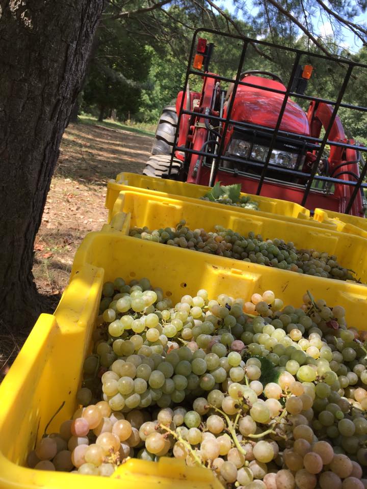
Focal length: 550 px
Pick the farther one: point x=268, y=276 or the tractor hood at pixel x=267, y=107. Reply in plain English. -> The tractor hood at pixel x=267, y=107 lies farther out.
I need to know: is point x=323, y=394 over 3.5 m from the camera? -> nope
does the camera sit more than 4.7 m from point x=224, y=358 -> nope
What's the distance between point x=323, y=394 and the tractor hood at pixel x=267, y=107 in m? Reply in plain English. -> 2.80 m or so.
